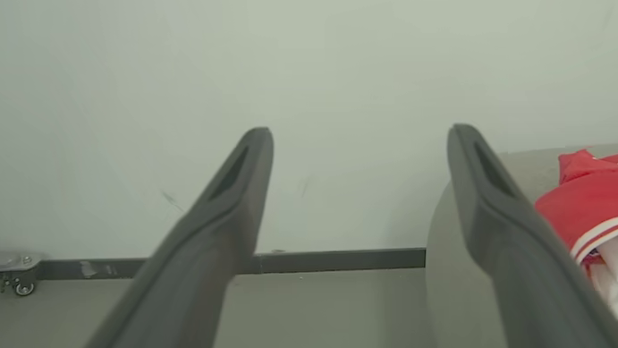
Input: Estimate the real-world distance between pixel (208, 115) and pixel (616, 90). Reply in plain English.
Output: The estimated distance from pixel (616, 90) to pixel (208, 115) is 729 millimeters.
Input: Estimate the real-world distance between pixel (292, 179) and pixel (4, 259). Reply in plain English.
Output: The estimated distance from pixel (4, 259) to pixel (292, 179) is 635 millimeters.
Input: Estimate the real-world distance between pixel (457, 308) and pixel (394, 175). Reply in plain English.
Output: The estimated distance from pixel (394, 175) to pixel (457, 308) is 397 millimeters.
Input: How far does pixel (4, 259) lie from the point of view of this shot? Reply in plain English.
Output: The estimated depth of pixel (4, 259) from the camera is 964 millimeters.
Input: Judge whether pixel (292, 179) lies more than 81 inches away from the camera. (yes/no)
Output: no
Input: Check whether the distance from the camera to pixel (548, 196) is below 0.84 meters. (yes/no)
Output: yes
